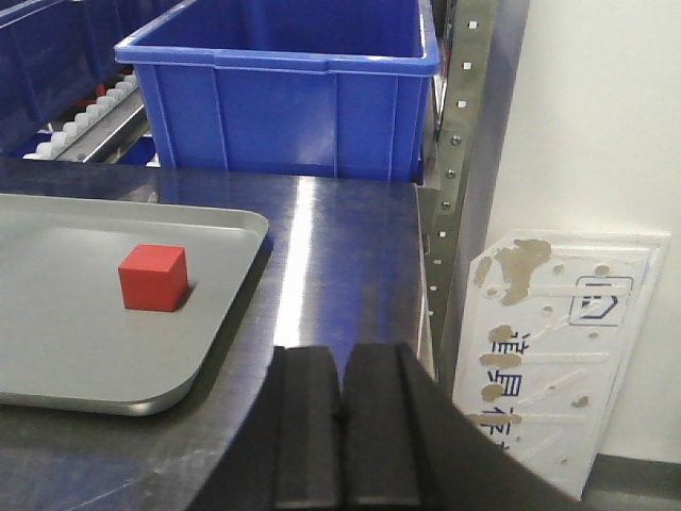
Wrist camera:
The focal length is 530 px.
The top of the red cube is 4.3 centimeters above the table.
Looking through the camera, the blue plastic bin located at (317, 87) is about 58.7 centimeters away.
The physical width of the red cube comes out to 4.8 centimeters.
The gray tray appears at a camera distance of 35.4 centimeters.
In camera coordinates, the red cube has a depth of 36.7 centimeters.
